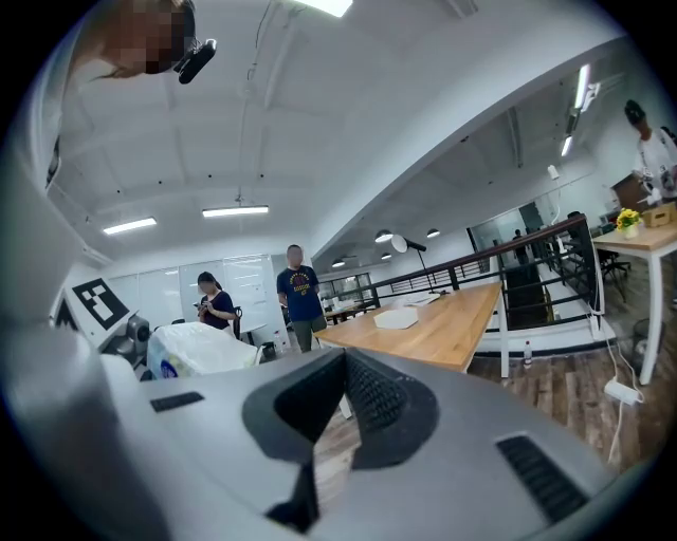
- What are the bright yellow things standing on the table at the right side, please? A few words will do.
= Yellow flowers in a pot
- Give an estimate of the distance between the table seen at [445, 323] and the box seen at [397, 316]. (Unit: metres) Digits only.
= 0.26
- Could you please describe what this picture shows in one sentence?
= A fisheye view from a gripper shows a bright, white-walled office with wooden-topped tables, a dark railing, ceiling lights and several people standing or sitting around the room.
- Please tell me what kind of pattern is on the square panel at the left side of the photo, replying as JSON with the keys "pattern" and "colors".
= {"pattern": "blocky square marker, like a fiducial tag", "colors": ["black", "white"]}
